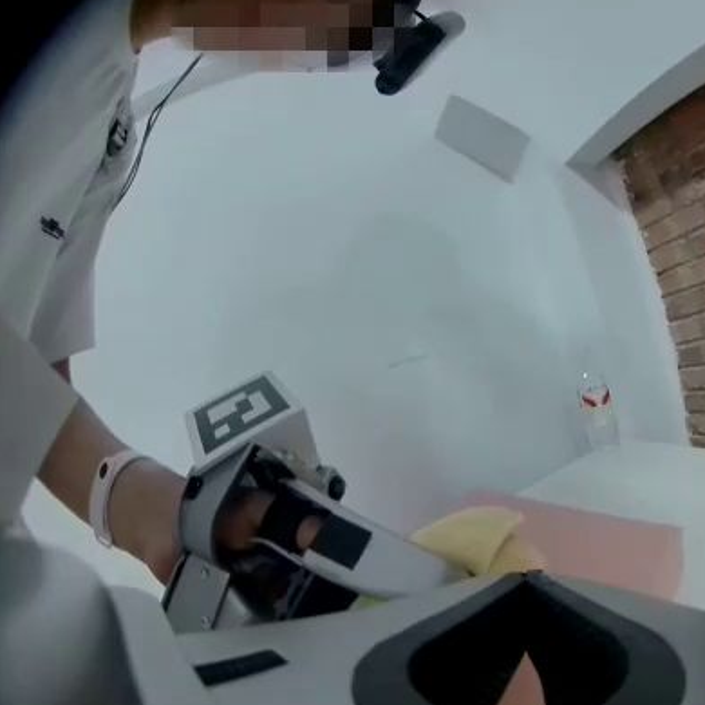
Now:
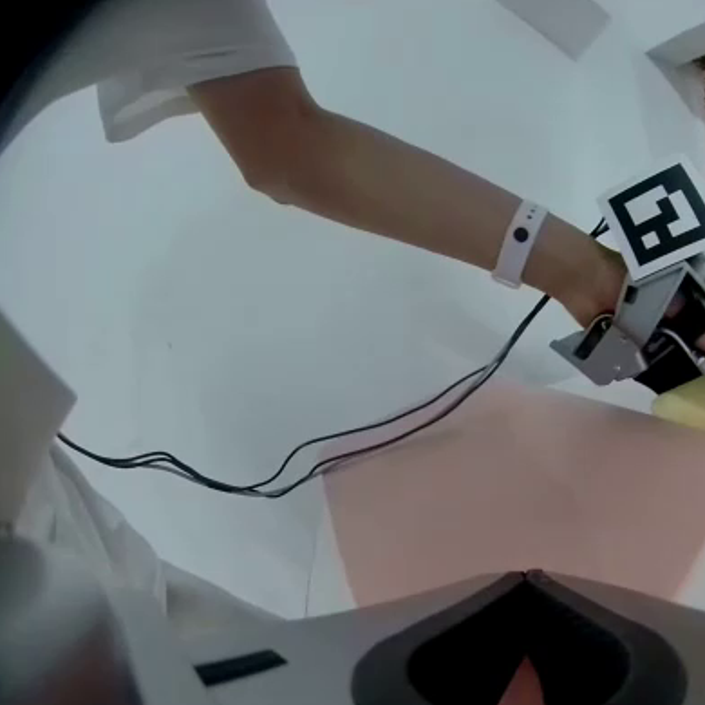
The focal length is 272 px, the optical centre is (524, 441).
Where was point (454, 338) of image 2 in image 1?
[448, 454]
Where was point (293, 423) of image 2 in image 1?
hidden
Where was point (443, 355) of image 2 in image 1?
[441, 469]
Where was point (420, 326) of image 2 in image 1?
[418, 448]
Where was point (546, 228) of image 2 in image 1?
moved
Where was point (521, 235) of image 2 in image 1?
moved
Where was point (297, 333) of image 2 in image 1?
hidden
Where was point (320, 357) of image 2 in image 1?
hidden
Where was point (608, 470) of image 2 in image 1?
[563, 571]
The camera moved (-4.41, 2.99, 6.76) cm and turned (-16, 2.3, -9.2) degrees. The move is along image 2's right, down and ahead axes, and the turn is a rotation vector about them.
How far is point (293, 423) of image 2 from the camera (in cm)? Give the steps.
In image 1: hidden, so can't triangulate
Depth by eye ≈ 37.6 cm
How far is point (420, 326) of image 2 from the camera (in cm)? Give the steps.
In image 1: (418, 448)
Lens distortion: too large to triangulate
Depth by eye ≈ 42.7 cm
